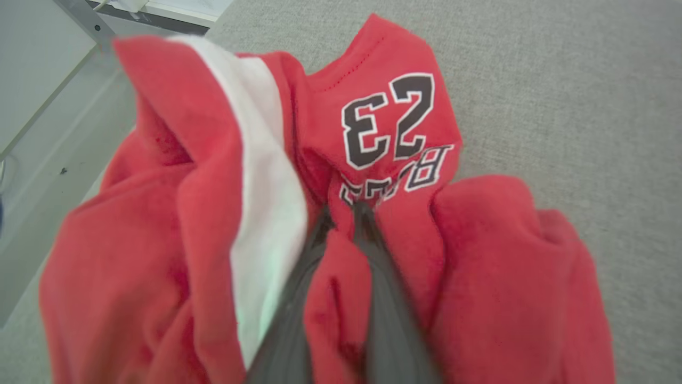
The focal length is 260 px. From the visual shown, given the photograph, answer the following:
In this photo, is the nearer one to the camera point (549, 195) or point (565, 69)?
point (549, 195)

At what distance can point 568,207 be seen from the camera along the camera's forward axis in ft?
0.322

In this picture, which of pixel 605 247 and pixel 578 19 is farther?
pixel 578 19

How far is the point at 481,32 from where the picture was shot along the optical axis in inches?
5.33

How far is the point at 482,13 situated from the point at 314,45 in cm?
9.7

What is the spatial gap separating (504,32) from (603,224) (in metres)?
0.105

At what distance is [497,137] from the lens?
0.111 metres

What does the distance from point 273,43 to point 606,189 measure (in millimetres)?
174

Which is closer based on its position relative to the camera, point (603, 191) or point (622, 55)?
point (603, 191)

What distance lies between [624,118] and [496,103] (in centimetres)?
5.8

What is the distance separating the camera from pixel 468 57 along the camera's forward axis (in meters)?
0.129

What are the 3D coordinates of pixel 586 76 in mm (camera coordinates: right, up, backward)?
(121, 54, -120)

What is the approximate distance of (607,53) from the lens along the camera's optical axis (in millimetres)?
125

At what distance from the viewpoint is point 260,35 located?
15.1 centimetres

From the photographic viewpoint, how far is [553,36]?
13.2 cm

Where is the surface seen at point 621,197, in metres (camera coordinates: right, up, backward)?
(0.113, -0.004, -0.098)

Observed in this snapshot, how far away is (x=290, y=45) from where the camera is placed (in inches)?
5.74

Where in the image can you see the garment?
(469, 277)
